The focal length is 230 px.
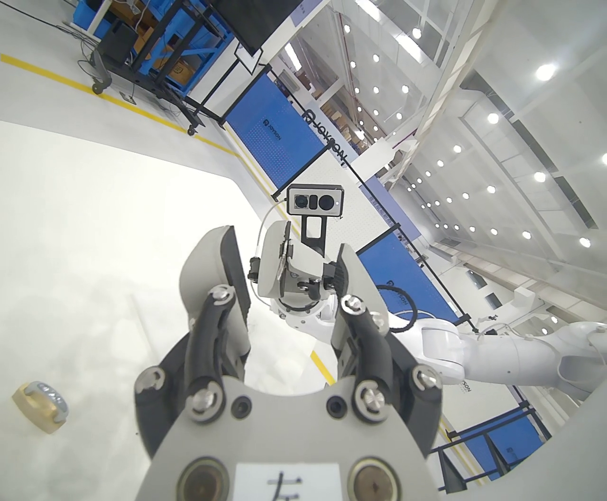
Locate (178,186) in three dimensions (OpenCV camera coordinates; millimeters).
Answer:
(-267, -148, 513)

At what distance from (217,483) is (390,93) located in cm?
628.0

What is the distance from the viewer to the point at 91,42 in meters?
1.817

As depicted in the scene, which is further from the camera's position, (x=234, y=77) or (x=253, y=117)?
(x=253, y=117)

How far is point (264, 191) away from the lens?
3.349 meters

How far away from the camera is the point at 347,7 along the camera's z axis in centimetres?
371.0

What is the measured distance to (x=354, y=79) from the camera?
5362 mm

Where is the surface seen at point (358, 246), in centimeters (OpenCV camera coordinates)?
(89.9, -6.0, 315.9)

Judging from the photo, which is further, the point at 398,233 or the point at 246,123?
the point at 246,123

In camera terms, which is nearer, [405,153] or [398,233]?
[398,233]

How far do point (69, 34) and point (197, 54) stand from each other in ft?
3.868

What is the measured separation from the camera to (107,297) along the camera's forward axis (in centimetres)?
27.1

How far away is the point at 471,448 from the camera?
2.866m

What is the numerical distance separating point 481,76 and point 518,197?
2.186 metres

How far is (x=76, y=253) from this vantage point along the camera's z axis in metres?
0.267

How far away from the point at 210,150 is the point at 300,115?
4.616ft

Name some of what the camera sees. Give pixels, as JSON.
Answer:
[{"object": "key", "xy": [282, 259]}]

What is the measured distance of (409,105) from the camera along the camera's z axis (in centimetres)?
466.7
